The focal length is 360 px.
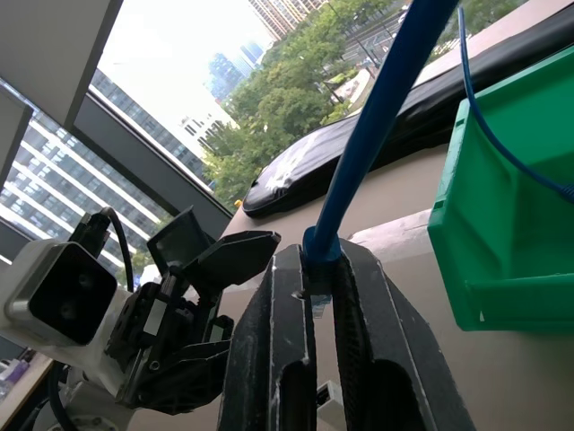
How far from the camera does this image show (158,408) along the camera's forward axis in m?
0.178

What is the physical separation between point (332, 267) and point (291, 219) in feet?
1.652

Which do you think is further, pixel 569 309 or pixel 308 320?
pixel 569 309

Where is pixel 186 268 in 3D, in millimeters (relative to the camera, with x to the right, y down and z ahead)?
(-59, 32, 216)

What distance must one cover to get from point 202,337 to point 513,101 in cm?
28.6

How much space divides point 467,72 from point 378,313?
270 millimetres

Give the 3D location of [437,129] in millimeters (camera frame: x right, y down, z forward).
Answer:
(187, -104, 425)

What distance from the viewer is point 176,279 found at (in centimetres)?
21.3

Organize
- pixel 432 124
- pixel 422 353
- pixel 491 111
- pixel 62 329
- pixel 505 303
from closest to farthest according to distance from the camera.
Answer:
pixel 422 353
pixel 62 329
pixel 505 303
pixel 491 111
pixel 432 124

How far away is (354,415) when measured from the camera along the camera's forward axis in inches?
2.58

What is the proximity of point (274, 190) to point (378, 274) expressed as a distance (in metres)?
0.587

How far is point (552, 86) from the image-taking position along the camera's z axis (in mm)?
255

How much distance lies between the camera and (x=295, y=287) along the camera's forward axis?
0.245 feet

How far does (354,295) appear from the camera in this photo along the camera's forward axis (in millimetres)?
73

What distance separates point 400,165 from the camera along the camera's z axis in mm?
442

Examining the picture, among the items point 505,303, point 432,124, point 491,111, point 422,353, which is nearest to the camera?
point 422,353

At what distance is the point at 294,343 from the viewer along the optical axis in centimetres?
6.2

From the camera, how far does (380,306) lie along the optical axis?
68 millimetres

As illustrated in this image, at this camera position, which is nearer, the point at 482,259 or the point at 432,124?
the point at 482,259

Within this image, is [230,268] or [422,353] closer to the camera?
[422,353]

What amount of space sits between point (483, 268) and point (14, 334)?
25.4 centimetres

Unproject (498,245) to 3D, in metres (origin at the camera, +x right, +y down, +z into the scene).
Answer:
(0.144, 0.020, 0.234)

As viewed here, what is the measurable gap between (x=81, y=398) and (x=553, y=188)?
342mm
